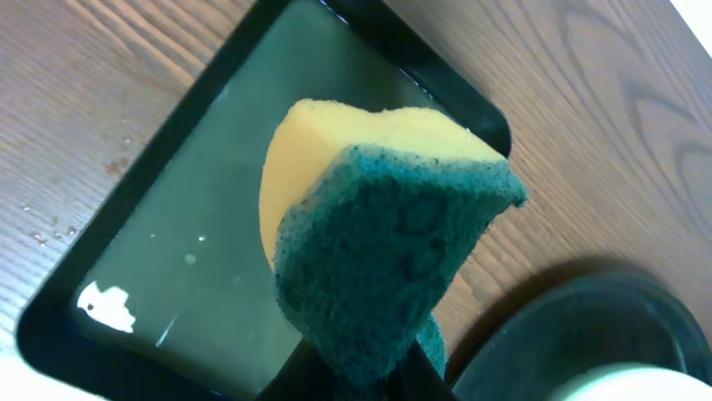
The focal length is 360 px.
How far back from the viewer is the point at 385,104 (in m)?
0.261

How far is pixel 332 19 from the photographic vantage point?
245 millimetres

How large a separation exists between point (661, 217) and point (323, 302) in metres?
0.438

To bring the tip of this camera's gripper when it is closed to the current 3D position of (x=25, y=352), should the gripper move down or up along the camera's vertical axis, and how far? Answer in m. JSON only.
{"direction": "down", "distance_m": 0.039}

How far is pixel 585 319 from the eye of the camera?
0.334 metres

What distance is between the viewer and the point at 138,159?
189mm

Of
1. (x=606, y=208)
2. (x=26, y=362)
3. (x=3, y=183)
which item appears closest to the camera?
(x=26, y=362)

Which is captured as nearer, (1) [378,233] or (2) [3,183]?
(1) [378,233]

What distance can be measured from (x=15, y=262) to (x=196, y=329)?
10.6cm

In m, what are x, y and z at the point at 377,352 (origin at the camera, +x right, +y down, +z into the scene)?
(0.004, 0.028, 0.067)

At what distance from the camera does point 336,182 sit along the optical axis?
0.197 ft

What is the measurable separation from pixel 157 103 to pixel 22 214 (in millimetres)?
96

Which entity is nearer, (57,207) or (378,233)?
(378,233)

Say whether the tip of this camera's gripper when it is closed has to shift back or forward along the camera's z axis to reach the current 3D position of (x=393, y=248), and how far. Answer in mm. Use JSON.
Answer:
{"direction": "back", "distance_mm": 34}

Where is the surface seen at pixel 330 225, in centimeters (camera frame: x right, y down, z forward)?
(-0.5, 0.4, 6.0)

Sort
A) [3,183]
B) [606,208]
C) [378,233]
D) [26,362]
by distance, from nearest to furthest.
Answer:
[378,233] → [26,362] → [3,183] → [606,208]

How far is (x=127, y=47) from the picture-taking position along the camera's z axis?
8.35 inches

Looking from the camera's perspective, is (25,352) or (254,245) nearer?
(25,352)

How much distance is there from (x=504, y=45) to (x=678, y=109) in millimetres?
217

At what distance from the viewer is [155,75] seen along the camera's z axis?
21.8cm

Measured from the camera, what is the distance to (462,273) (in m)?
0.296

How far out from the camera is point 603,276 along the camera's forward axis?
1.088 ft

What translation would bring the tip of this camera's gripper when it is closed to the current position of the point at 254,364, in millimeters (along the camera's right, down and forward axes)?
(-70, 77, 150)

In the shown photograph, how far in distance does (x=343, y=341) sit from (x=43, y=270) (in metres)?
0.229

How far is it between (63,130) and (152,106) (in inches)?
1.93

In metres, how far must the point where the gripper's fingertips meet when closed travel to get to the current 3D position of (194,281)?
0.170

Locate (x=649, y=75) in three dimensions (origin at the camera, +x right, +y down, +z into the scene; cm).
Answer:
(28.1, -12.2, 34.6)
